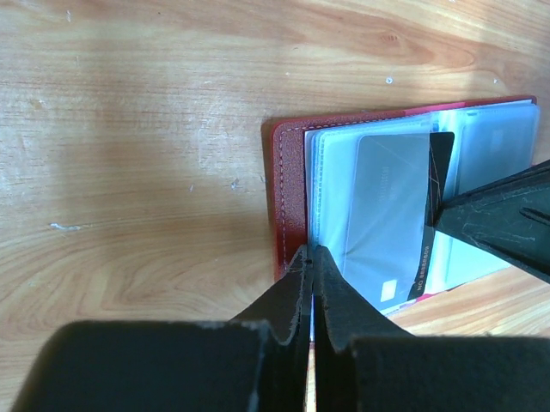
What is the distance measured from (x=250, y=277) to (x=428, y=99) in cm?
10.9

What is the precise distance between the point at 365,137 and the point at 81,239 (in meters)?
0.10

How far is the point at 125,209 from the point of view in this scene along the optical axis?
12.1 centimetres

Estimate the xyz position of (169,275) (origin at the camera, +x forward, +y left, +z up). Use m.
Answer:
(0.133, 0.036, -0.024)

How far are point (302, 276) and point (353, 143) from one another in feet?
0.19

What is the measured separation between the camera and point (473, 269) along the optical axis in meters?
0.20

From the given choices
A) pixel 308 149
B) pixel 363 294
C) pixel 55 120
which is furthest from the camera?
pixel 363 294

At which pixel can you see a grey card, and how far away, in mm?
(382, 206), 153 mm

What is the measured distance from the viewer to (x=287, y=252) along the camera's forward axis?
0.14 meters

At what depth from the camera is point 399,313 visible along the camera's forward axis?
0.20 m

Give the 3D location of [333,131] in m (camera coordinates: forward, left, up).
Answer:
(0.133, -0.021, 0.027)

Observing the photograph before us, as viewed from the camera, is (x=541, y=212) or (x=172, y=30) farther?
(x=541, y=212)

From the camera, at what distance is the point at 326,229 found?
144 mm

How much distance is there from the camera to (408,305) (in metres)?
0.18

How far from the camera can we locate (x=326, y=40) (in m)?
0.13

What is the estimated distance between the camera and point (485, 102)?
6.89 inches

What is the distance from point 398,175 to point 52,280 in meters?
0.13

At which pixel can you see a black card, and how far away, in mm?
(430, 211), 166 mm

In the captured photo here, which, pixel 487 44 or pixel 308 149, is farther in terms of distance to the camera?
pixel 487 44
